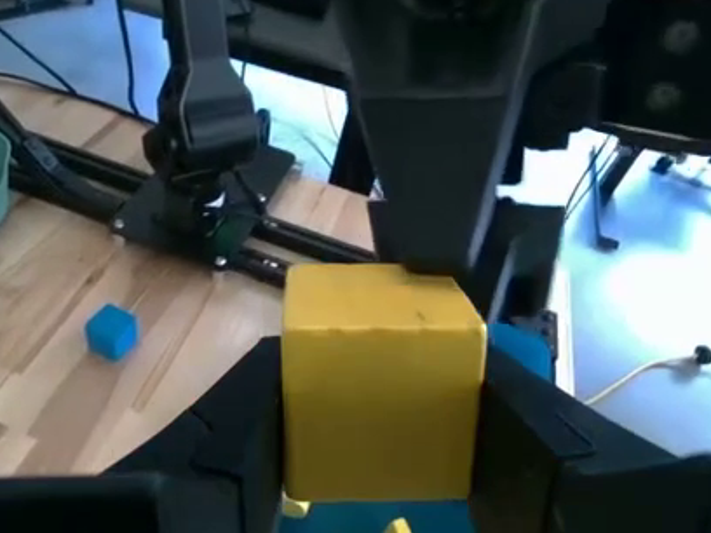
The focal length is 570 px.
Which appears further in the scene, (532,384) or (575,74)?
(575,74)

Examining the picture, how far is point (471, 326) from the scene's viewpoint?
0.275 feet

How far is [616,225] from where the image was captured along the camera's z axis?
245.0cm

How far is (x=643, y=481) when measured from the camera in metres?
0.050

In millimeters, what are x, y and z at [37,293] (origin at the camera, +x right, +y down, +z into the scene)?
(-283, 24, 481)

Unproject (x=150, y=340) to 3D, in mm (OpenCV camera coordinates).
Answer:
(-178, 64, 479)

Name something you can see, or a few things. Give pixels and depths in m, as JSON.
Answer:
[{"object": "yellow block", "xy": [379, 382], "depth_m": 0.084}]

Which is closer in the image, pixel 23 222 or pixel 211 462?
pixel 211 462

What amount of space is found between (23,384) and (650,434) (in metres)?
1.745

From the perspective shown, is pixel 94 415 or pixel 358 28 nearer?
pixel 358 28

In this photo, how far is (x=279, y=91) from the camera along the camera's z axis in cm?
230.9

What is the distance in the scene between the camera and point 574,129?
18.3 cm

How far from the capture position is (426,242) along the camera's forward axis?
0.097 m

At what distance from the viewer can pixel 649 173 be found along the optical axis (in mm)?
2853

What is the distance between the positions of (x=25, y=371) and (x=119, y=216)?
173mm

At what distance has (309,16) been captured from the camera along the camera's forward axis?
0.827 metres

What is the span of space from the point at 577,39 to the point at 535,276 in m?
0.088

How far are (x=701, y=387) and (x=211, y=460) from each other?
2.188 metres
